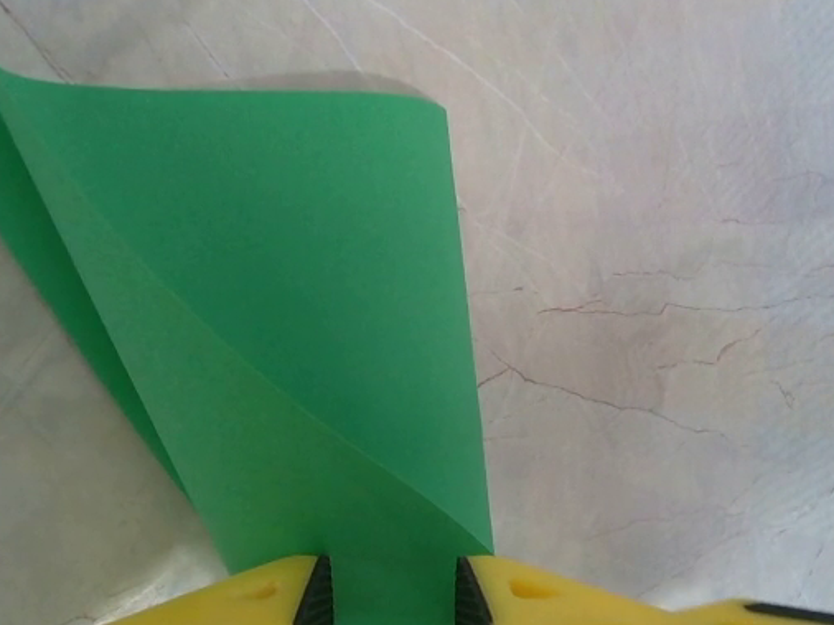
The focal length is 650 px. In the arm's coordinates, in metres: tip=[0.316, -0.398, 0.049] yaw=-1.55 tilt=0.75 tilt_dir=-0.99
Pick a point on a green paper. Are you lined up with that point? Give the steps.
Green paper: at (241, 251)
Spot straight below the gripper: (358, 568)
Offset right in the image ≈ -0.010 m
Offset up in the image ≈ 0.049 m
Image right, in the arm's axes = (cos(yaw), sin(yaw)) = (cos(-1.55), sin(-1.55)) = (0.021, -1.000)
Image up, in the arm's axes = (-sin(yaw), cos(yaw)) = (1.000, 0.021)
Move = offset right × image right + offset up × image up = -0.010 × (0.021, -1.000) + 0.049 × (1.000, 0.021) = (0.049, 0.011) m
New position = tip + move = (0.316, -0.398) + (0.049, 0.011) = (0.365, -0.387) m
Distance to move = √(0.049² + 0.011²) = 0.050 m
Lined up (within 0.02 m)? 0.050 ≥ 0.02, so no
